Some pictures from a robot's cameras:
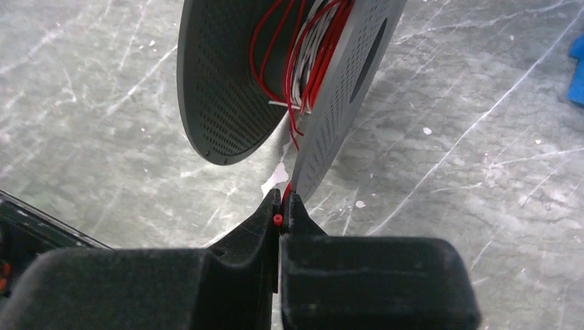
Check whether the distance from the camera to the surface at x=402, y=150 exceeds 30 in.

no

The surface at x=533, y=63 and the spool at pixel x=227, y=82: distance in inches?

approximately 11.7 in

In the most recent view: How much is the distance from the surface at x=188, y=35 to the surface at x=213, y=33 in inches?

approximately 0.7 in

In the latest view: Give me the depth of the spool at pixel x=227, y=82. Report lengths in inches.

approximately 6.7 in

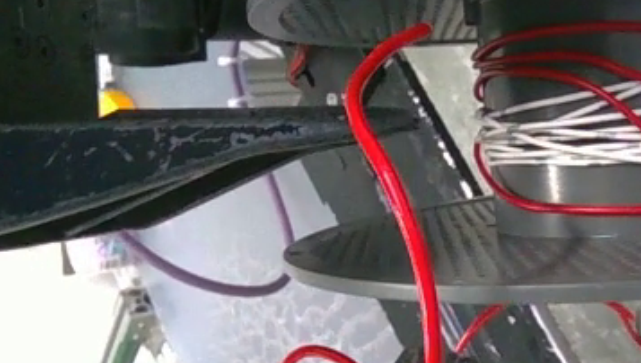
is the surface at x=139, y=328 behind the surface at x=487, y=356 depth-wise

yes

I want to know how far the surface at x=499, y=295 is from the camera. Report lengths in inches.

approximately 5.8 in

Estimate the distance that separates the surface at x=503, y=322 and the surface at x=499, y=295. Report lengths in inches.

approximately 10.9 in

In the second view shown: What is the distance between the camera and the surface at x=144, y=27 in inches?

approximately 17.4 in

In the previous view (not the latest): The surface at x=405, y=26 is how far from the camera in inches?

approximately 12.1 in

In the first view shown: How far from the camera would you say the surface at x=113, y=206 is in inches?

approximately 11.7 in

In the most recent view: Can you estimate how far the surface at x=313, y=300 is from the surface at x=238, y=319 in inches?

approximately 5.4 in

